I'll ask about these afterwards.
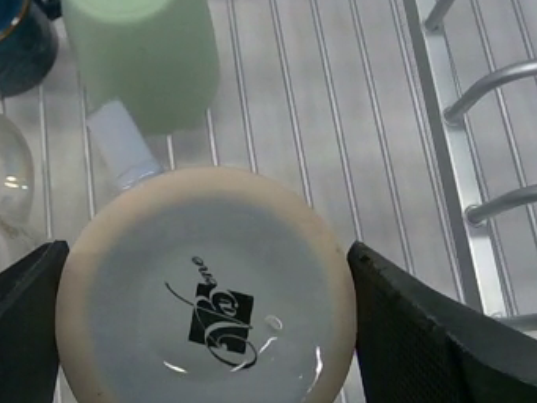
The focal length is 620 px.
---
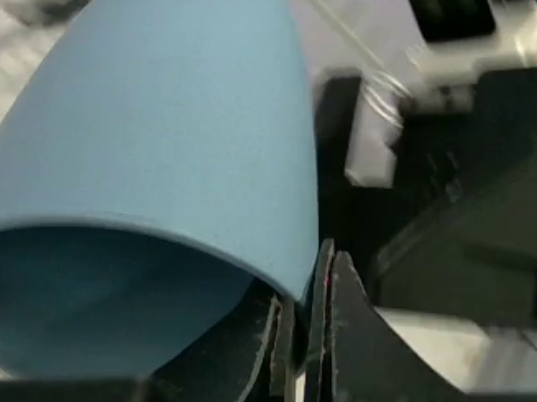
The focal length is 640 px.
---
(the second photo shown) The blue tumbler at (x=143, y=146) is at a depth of 11.4 cm.
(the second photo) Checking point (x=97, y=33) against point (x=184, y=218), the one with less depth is point (x=184, y=218).
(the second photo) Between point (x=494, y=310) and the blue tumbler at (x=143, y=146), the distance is 12.8 cm.
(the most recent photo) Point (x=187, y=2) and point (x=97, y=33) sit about 2.2 cm from each other.
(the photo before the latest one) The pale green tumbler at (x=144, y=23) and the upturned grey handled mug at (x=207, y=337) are 15.3 cm apart.
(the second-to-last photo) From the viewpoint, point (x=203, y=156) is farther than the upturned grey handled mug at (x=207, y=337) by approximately 25.2 cm.
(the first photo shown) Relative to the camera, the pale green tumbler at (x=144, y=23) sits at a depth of 24.6 cm.
